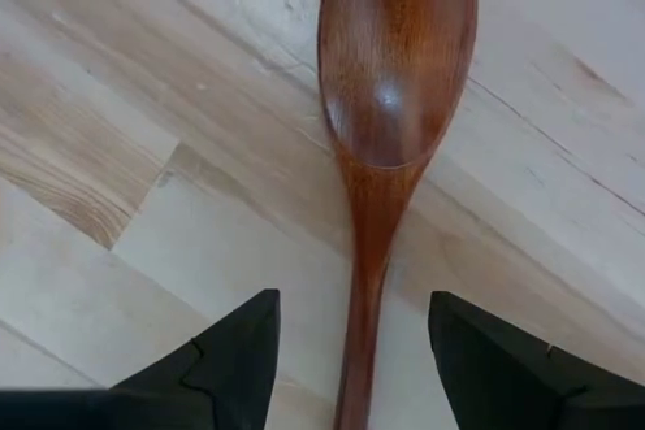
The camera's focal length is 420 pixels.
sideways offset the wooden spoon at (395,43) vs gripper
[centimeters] right by 1.1 cm
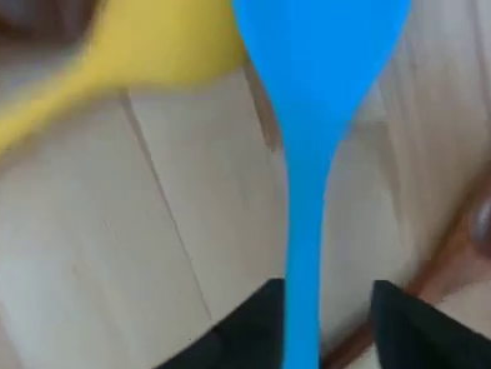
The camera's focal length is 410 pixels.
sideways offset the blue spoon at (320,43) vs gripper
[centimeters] left by 0.3 cm
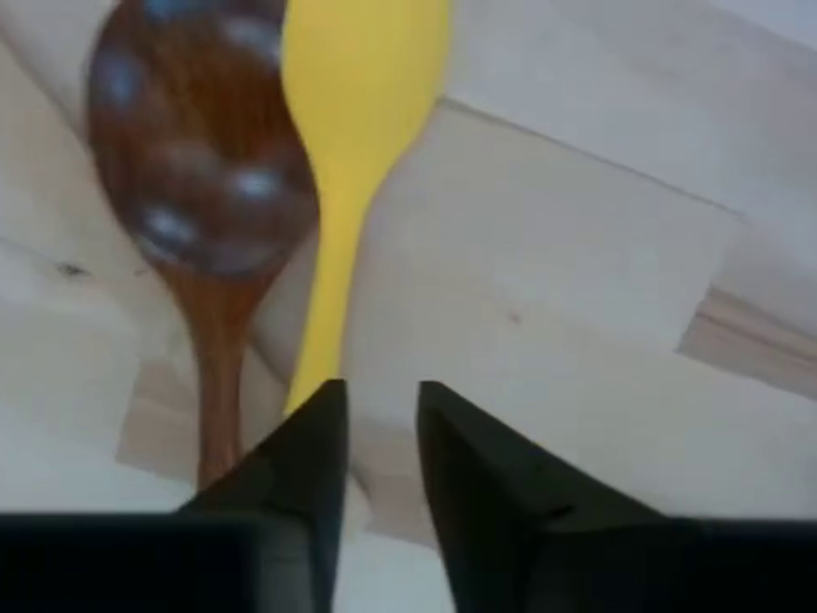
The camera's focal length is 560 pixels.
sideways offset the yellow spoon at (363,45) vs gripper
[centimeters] left by 0.3 cm
